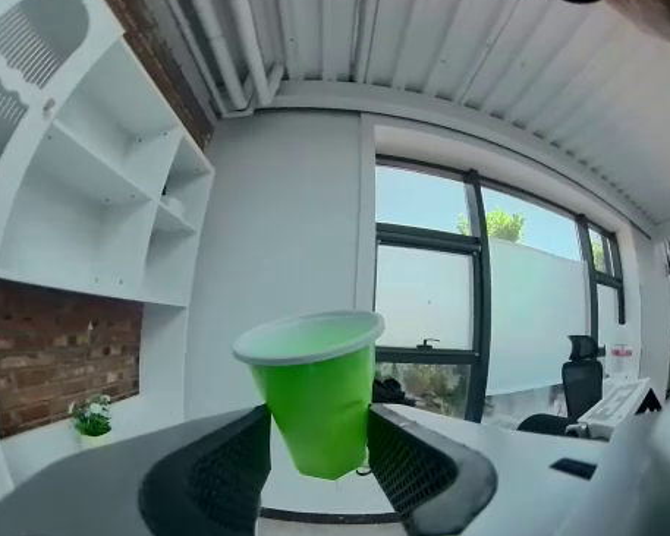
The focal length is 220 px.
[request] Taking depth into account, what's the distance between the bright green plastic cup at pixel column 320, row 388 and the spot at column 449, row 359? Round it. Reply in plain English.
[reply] The direct distance between the bright green plastic cup at pixel column 320, row 388 and the spot at column 449, row 359 works out to 169 cm.
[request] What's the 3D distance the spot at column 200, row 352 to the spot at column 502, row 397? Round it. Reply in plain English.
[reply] The spot at column 502, row 397 lies at a distance from the spot at column 200, row 352 of about 227 cm.
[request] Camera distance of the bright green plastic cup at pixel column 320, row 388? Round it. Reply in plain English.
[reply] In camera coordinates, the bright green plastic cup at pixel column 320, row 388 has a depth of 8 cm.
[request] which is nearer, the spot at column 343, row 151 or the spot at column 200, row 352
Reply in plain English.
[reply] In this photo, of the spot at column 343, row 151 and the spot at column 200, row 352, the one closer to the camera is the spot at column 200, row 352.
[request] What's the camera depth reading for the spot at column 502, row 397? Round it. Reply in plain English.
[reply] The distance between the lens and the spot at column 502, row 397 is 139 cm.
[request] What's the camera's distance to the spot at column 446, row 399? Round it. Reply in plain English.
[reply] The distance between the lens and the spot at column 446, row 399 is 141 cm.
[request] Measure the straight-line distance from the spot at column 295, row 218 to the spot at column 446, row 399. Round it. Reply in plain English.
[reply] The spot at column 295, row 218 and the spot at column 446, row 399 are 168 cm apart.
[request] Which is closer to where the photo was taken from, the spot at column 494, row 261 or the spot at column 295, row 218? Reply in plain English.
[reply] Weighing the spot at column 494, row 261 against the spot at column 295, row 218 for camera distance, the nearer is the spot at column 295, row 218.
